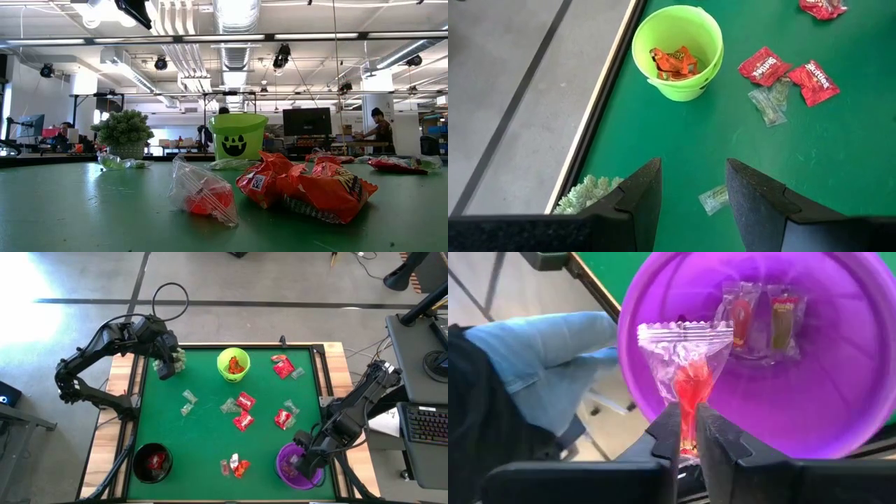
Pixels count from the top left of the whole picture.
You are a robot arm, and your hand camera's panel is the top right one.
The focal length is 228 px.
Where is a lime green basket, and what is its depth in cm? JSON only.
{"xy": [651, 35], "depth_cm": 41.0}
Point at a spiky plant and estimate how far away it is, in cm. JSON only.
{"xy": [588, 192], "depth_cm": 31.8}
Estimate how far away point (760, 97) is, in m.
0.432
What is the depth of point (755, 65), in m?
0.453
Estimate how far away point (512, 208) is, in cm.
133.6
